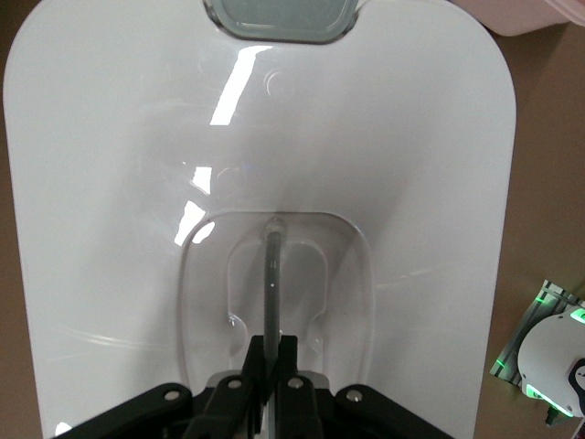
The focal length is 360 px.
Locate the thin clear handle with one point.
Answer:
(271, 274)

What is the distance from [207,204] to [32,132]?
8.4 cm

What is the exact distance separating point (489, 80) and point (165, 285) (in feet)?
0.655

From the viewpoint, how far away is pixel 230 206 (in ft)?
0.613

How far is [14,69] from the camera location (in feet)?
0.495

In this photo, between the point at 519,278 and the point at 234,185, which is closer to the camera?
the point at 234,185

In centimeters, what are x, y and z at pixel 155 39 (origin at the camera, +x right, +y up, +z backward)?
(-6.5, 8.5, -16.3)

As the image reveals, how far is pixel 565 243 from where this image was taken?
0.573m

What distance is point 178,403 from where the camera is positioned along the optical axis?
0.106 metres

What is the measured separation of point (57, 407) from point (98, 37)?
18.1 centimetres

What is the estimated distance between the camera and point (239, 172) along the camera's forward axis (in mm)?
184

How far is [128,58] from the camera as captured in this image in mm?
163

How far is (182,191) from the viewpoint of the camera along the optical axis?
183 millimetres

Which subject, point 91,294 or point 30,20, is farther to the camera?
point 91,294

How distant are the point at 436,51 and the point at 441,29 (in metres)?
0.010

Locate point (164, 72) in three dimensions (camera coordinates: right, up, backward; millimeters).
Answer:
(-63, 72, -168)

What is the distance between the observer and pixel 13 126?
6.13 inches

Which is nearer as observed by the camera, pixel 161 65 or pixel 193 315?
pixel 161 65
